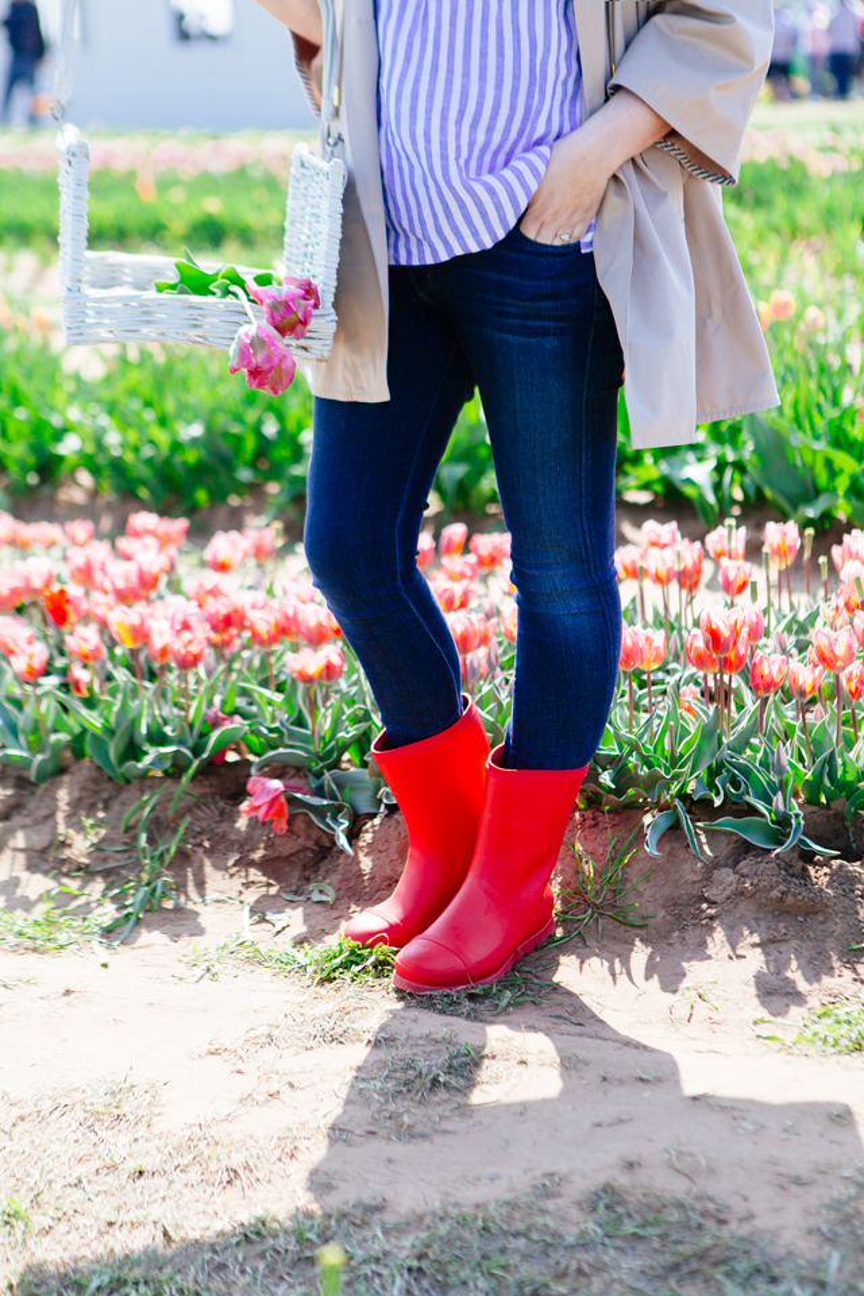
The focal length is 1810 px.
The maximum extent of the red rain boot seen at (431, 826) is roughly 1 foot.
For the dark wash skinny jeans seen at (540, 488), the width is 1 foot.
